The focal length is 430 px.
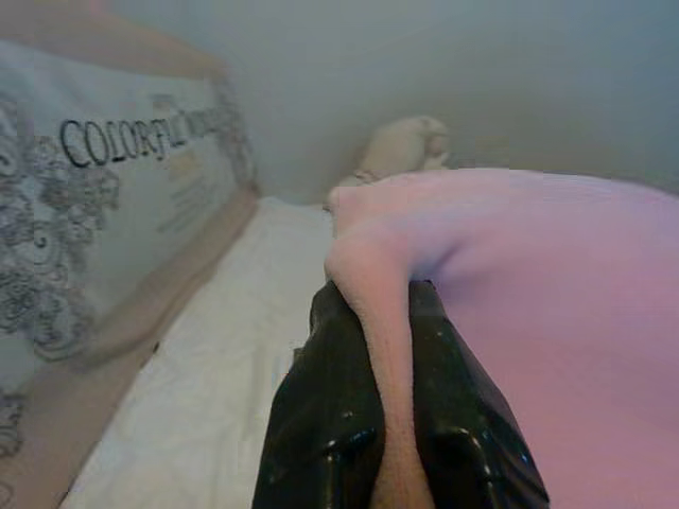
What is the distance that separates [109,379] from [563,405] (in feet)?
1.905

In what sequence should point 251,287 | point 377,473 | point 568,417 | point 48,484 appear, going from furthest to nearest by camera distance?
point 251,287, point 48,484, point 568,417, point 377,473

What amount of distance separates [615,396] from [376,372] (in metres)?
0.065

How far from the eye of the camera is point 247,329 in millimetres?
708

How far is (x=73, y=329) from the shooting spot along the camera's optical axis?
0.515 metres

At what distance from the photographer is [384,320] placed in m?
0.067

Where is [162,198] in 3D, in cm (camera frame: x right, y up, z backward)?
(-34.1, 10.1, -80.9)

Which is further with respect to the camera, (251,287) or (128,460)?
(251,287)

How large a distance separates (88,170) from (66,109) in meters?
0.079

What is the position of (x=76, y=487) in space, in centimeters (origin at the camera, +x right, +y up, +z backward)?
(-25.4, -22.0, -40.9)

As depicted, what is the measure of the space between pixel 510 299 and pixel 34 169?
55.6 cm

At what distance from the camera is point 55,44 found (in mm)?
564

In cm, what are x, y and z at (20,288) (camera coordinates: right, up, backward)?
(-33.1, -3.6, -44.1)

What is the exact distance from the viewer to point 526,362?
9.6 centimetres

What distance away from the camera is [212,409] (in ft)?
1.712

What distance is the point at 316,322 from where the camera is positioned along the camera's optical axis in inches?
2.91

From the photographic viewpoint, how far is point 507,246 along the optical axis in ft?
0.377

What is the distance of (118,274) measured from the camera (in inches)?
24.81

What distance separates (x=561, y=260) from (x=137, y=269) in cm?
69.2

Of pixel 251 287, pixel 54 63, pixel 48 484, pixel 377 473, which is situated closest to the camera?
pixel 377 473

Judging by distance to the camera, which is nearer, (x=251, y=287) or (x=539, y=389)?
(x=539, y=389)

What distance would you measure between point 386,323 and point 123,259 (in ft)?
2.208

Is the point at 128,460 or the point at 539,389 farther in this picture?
the point at 128,460
